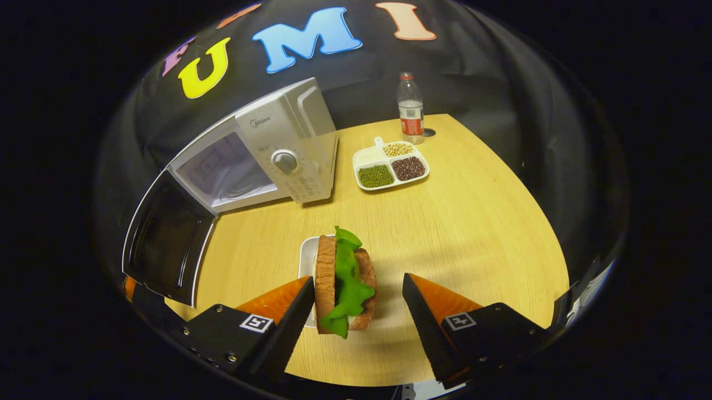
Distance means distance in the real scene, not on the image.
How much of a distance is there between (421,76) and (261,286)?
818mm

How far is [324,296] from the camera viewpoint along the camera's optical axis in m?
0.122

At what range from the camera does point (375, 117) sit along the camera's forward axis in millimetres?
568

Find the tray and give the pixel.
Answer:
(306,256)

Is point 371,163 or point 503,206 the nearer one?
point 503,206

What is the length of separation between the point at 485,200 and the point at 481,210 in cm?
3.1

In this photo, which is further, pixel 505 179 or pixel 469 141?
pixel 469 141

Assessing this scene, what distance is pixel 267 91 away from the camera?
17.56 inches

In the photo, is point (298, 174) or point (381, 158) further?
point (381, 158)

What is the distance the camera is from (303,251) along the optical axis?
10.73 inches

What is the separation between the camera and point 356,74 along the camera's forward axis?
44.2 centimetres

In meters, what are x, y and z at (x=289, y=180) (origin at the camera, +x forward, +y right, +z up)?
(0.315, -0.127, 0.050)

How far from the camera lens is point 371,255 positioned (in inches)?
10.79

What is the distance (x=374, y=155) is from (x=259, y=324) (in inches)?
17.13

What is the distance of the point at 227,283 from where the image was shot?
288 mm

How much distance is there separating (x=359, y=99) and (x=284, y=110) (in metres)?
0.418

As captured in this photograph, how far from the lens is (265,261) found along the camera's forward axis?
309 mm

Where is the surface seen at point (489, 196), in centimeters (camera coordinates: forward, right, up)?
(28.4, 26.5, 1.6)
